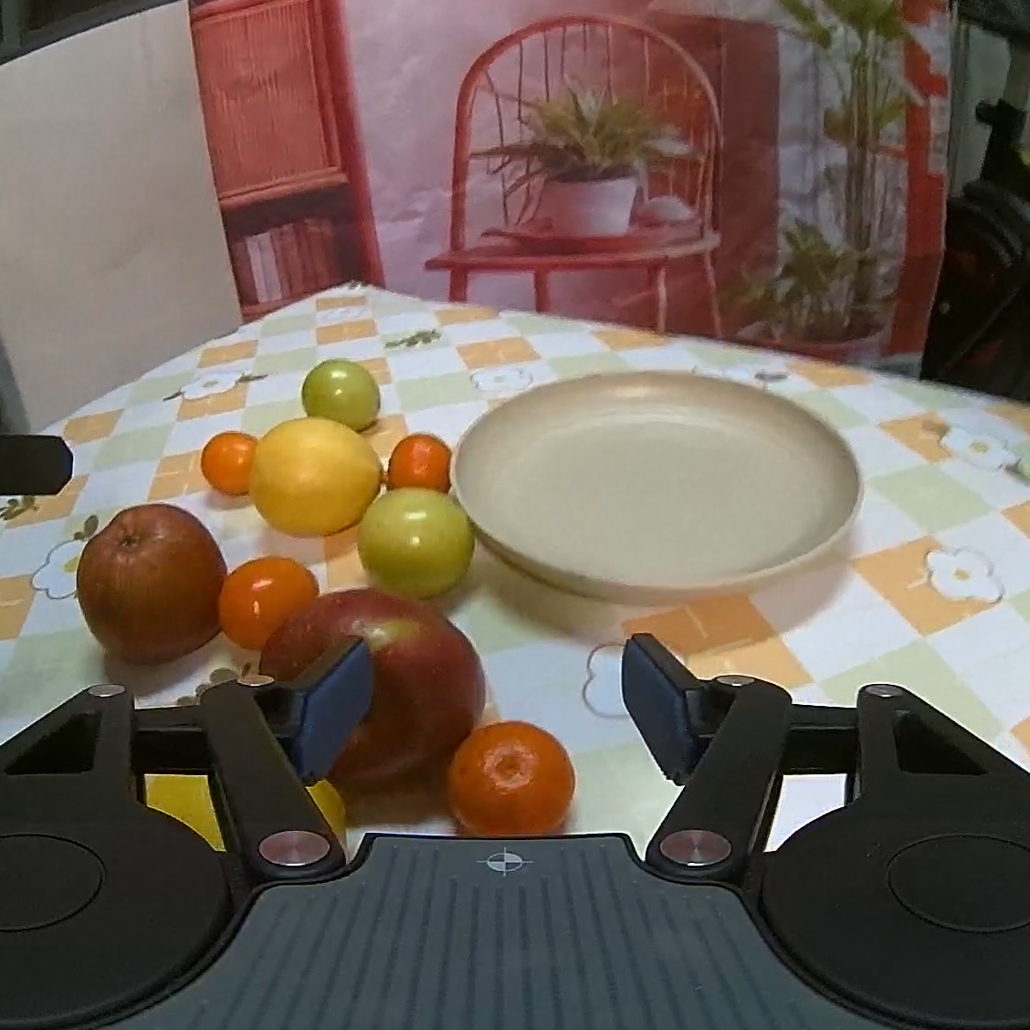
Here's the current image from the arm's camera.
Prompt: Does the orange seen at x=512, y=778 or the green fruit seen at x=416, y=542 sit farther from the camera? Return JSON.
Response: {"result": "green fruit"}

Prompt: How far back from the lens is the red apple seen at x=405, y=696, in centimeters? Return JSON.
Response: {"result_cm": 18.3}

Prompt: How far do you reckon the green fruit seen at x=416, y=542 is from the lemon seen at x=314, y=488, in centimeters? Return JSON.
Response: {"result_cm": 6.6}

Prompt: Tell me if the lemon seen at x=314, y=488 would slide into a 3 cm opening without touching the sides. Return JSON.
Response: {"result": false}

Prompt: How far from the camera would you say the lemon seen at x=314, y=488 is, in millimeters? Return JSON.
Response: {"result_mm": 301}

